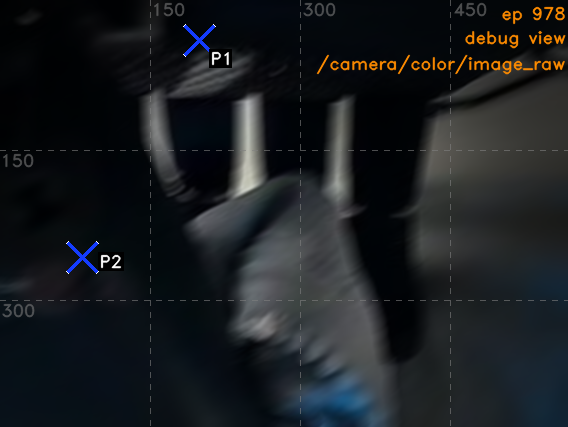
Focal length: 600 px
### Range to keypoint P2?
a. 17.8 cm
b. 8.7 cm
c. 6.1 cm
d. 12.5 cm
c

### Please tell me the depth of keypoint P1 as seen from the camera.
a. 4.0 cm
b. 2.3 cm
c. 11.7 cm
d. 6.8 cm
d

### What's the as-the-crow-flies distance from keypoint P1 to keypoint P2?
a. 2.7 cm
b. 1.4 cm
a

